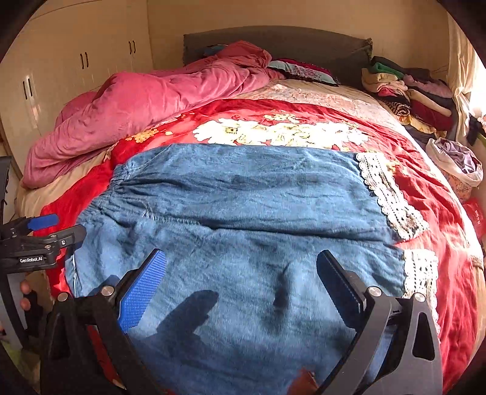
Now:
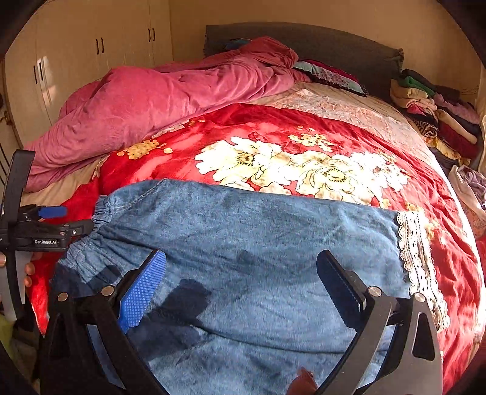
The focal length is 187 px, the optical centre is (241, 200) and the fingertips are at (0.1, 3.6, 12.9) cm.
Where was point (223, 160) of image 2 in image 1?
[214, 132]
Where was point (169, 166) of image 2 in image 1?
[172, 140]
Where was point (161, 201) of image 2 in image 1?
[172, 154]
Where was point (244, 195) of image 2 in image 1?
[232, 147]
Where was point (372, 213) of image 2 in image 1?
[332, 152]
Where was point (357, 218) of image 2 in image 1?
[320, 156]
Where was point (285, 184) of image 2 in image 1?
[262, 141]
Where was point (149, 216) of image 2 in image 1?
[164, 164]
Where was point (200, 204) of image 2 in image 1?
[201, 154]
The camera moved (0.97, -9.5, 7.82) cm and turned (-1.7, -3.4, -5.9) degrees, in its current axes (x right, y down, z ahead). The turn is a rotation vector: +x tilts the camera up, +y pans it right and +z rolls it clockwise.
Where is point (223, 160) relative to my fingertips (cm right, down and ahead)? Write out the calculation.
Match in image 1: (214, 132)
Lens distortion: too large to triangulate
Depth ≈ 29.9 cm
Right of the camera = (x - centre x) * depth / focal length = (223 - 241) * 29.9 / 187 = -2.9 cm
Down from the camera = (y - centre y) * depth / focal length = (160 - 200) * 29.9 / 187 = -6.4 cm
Offset = (right, down, depth) - fingertips = (-2.9, -6.4, 29.9) - (0.1, 3.6, 12.9) = (-3.0, -10.0, 17.0) cm
Between the fingers? no
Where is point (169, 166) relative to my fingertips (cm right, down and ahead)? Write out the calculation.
Match in image 1: (172, 140)
Lens distortion: too large to triangulate
Depth ≈ 28.7 cm
Right of the camera ≈ -11.8 cm
Down from the camera ≈ -5.5 cm
Offset = (right, down, depth) - fingertips = (-11.8, -5.5, 28.7) - (0.1, 3.6, 12.9) = (-11.9, -9.1, 15.8) cm
Between the fingers? no
